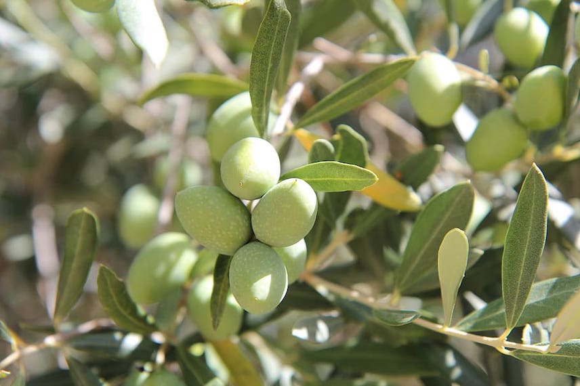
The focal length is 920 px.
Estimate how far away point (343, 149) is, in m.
0.296
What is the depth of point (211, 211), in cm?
25.7
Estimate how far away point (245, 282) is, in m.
0.252
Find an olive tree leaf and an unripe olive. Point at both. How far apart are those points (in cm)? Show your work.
Olive tree leaf: at (523, 245), depth ≈ 26.7 cm
Unripe olive: at (214, 218), depth ≈ 25.7 cm
Offset across the image ≈ 8.9 cm
Depth offset = 26.7 - 25.7 = 1.0 cm
Straight-line distance = √(offset across the image² + depth offset²) = √(8.9² + 1.0²) = 9.0 cm
